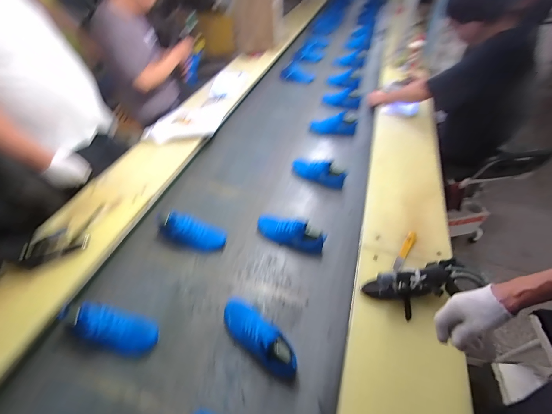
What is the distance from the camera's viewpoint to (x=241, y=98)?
1.777 m

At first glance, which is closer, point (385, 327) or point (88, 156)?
point (385, 327)

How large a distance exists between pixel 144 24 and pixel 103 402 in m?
1.628

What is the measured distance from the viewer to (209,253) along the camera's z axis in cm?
93.6

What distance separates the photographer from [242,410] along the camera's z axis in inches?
24.11

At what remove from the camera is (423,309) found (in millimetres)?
708

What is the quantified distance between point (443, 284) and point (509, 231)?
62.36 inches

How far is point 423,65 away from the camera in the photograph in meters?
2.113

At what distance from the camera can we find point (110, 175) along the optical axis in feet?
3.605

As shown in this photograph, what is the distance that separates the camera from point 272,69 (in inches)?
85.79

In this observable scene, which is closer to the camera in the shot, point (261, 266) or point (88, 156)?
point (261, 266)

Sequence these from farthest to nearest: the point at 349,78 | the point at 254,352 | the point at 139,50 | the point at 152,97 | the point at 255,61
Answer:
the point at 255,61, the point at 349,78, the point at 152,97, the point at 139,50, the point at 254,352

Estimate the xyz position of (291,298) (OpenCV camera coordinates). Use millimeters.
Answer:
(45, 268, 791)

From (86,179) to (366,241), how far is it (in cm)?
106.4

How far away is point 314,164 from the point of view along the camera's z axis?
1157 mm

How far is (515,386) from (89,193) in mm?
1807

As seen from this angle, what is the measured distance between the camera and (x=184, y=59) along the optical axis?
1538 mm

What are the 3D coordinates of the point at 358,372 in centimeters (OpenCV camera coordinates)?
(20.3, 40.9, 66.7)

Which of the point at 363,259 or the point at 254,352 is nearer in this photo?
the point at 254,352

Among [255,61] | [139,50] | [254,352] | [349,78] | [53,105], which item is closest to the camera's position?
[254,352]

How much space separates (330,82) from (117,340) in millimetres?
1914

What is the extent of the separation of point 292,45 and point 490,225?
6.900ft

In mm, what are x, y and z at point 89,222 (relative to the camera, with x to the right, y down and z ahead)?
(-635, 54, 921)
